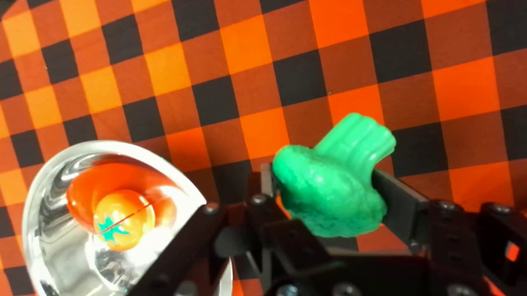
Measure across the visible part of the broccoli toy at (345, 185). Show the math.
Real size ≈ 4.8 cm
Endpoints: (322, 139), (368, 231)
Apparent size = √((368 − 322)² + (231 − 139)²) = 103 px
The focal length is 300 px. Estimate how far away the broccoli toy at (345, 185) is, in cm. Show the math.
Distance from the camera = focal length × real size ÷ apparent size = 300 × 4.8 ÷ 103 = 14.0 cm
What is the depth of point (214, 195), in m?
0.300
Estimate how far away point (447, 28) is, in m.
0.227
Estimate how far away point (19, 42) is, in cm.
32.6
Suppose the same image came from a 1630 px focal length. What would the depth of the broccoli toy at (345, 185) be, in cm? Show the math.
Distance from the camera = focal length × real size ÷ apparent size = 1630 × 4.8 ÷ 103 = 76.0 cm
